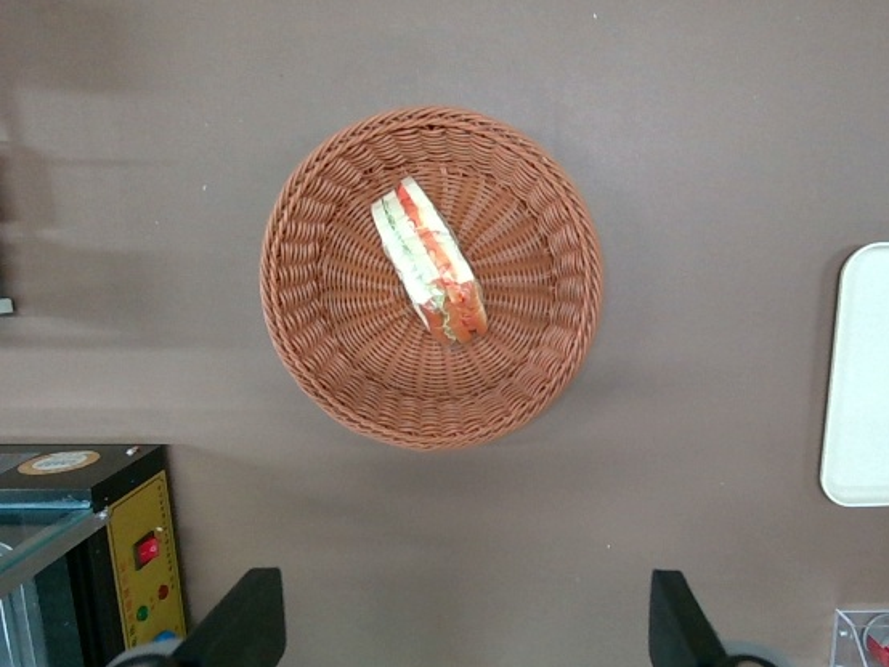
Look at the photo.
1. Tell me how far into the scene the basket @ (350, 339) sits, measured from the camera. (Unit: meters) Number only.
0.587
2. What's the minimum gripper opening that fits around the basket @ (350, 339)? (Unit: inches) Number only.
11.4
